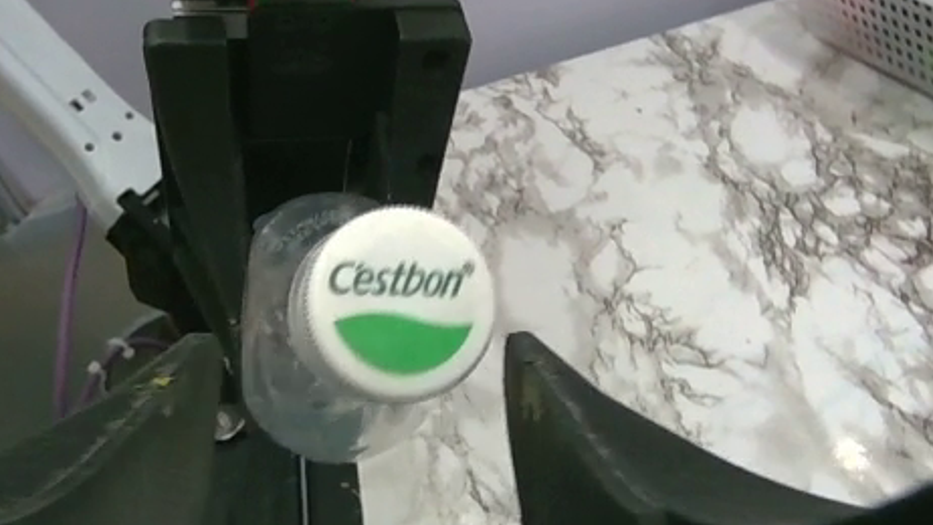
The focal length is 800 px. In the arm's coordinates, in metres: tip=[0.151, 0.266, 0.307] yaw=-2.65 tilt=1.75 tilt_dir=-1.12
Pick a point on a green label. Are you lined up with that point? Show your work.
Green label: pixel (394, 342)
Spot straight below the gripper: (360, 349)
Error right in the image ≈ 0.010 m
Error up in the image ≈ -0.015 m
Image right, in the arm's axes = (cos(yaw), sin(yaw)) = (cos(-2.65), sin(-2.65)) = (-0.882, -0.472)
Image up, in the arm's axes = (-sin(yaw), cos(yaw)) = (0.472, -0.882)
Move = error right · image right + error up · image up = 0.010 · (-0.882, -0.472) + (-0.015) · (0.472, -0.882) = (-0.016, 0.009) m
Target = tip + move = (0.151, 0.266) + (-0.016, 0.009) = (0.135, 0.275) m
Length of the move = √((-0.016)² + 0.009²) = 0.018 m
Lined up (within 0.02 m)? 0.018 < 0.02, so yes
